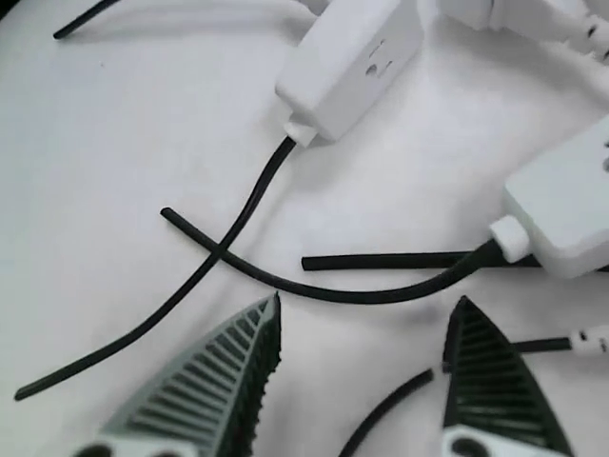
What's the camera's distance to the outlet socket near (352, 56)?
About 13.1 centimeters
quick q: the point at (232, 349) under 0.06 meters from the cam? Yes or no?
No
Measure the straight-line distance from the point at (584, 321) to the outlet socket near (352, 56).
About 9.8 centimeters
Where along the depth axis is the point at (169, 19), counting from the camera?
About 17.6 centimeters
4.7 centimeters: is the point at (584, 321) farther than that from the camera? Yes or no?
Yes
